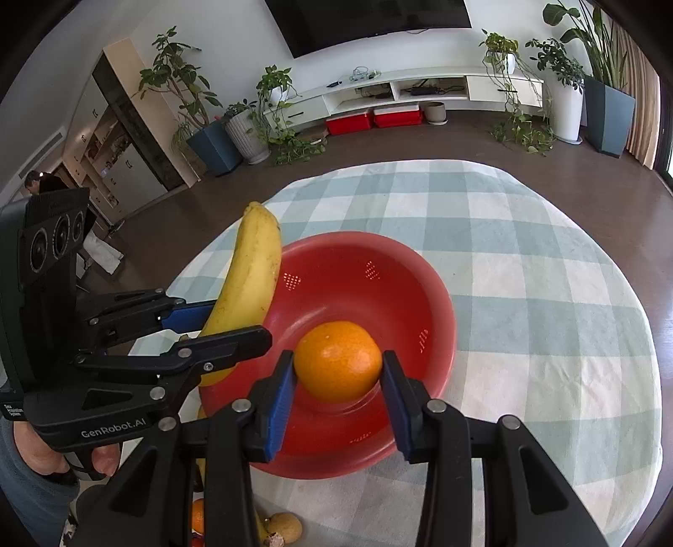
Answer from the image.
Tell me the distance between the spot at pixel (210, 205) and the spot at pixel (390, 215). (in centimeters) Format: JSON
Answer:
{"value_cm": 205.0}
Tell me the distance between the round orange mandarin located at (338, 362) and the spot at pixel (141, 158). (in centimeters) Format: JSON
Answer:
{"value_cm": 378.8}
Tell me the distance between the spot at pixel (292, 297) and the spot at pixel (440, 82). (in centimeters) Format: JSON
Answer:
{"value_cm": 197.4}
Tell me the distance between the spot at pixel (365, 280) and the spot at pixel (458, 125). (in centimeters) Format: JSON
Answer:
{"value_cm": 183.2}
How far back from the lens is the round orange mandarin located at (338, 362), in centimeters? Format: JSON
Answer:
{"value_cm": 9.3}
